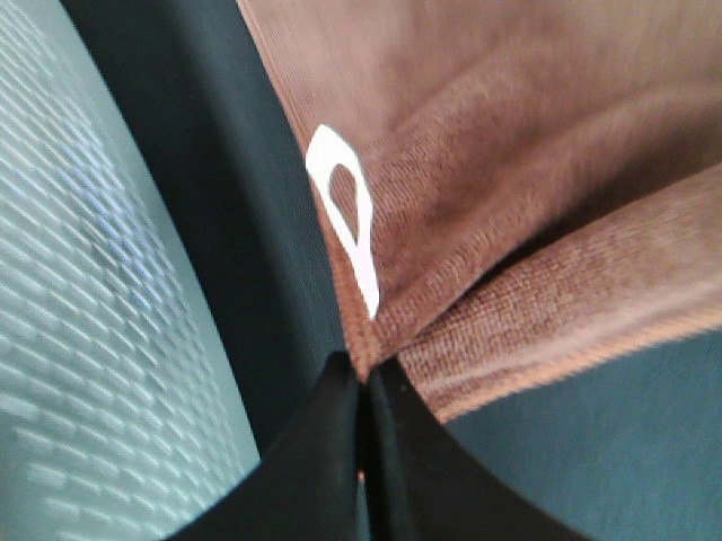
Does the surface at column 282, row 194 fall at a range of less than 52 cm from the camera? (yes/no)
yes
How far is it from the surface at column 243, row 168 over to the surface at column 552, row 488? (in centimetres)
roughly 20.8 cm
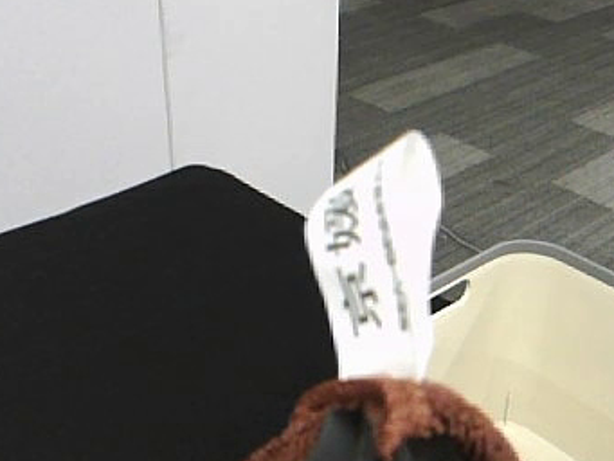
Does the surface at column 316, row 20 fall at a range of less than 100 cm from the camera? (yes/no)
no
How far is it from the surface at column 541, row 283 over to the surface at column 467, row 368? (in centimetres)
roughly 10.6 cm
